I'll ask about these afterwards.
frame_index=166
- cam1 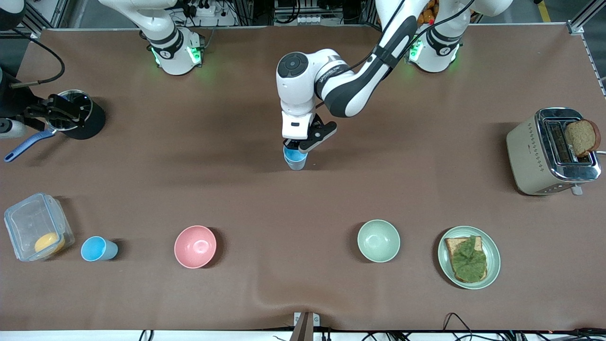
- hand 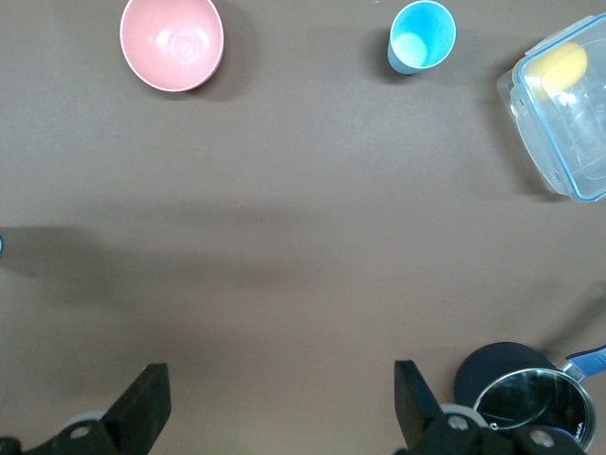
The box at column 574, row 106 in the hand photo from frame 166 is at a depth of 47.2 cm.
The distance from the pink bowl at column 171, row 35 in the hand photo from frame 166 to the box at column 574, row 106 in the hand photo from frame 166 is 53.6 cm.
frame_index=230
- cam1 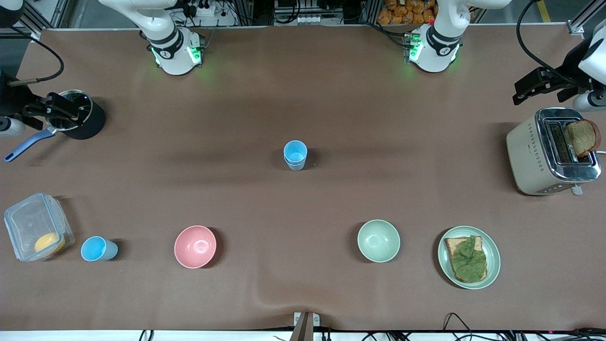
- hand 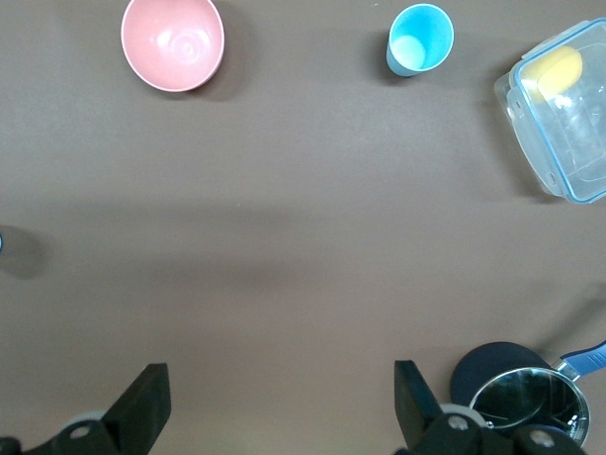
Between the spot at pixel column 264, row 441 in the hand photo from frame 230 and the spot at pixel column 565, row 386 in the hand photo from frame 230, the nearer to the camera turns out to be the spot at pixel column 565, row 386 in the hand photo from frame 230.
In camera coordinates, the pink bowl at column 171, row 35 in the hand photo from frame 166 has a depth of 52.2 cm.
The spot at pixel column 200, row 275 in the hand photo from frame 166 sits 59.4 cm from the camera.
